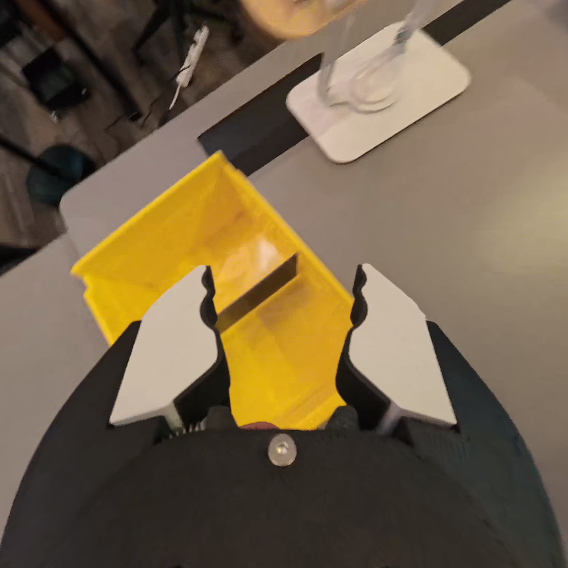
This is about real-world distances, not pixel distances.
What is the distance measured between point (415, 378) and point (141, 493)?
0.223 ft

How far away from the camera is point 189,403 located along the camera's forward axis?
64 mm

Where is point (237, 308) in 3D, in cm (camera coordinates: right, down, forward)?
(-5.4, 2.9, 28.1)

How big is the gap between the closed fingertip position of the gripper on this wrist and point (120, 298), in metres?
0.253

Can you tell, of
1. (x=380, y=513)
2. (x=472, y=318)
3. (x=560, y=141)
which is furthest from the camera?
(x=560, y=141)

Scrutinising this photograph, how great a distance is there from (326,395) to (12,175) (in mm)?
2255

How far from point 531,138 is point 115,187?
62.2cm

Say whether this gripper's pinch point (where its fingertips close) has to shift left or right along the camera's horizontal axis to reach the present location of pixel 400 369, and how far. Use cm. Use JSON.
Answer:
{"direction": "right", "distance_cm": 3.4}

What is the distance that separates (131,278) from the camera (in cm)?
32.1

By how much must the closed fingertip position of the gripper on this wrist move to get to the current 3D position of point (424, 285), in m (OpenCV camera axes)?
(0.176, 0.013, 0.156)

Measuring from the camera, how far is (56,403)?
0.410m

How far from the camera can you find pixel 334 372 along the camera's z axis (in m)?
0.296

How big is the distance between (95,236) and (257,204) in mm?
317

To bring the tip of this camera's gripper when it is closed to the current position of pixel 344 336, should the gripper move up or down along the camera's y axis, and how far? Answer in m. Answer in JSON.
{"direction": "down", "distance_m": 0.077}

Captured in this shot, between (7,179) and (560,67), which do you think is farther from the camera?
(7,179)

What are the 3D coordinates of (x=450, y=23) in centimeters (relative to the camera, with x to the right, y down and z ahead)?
(25.4, -39.7, 36.3)

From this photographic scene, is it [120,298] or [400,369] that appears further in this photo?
[120,298]

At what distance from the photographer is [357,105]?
35.3 cm

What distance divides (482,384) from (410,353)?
0.019m

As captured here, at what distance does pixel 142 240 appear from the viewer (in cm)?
28.9

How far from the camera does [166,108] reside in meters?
1.381

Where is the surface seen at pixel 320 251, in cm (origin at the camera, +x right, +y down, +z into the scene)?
(5.1, -4.4, 32.9)

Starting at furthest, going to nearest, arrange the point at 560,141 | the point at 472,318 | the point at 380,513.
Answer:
the point at 560,141, the point at 472,318, the point at 380,513

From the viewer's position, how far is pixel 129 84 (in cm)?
147.4

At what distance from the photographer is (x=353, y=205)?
0.334 meters

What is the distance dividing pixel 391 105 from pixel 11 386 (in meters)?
0.791

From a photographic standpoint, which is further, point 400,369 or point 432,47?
point 432,47
